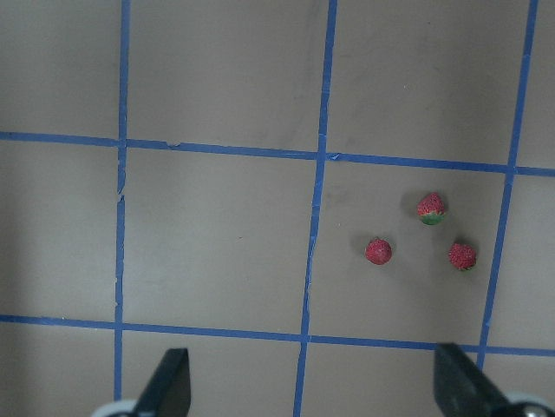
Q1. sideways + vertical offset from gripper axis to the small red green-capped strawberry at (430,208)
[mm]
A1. right by 164 mm / up by 27 mm

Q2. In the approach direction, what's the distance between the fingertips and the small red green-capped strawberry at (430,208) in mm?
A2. roughly 323 mm

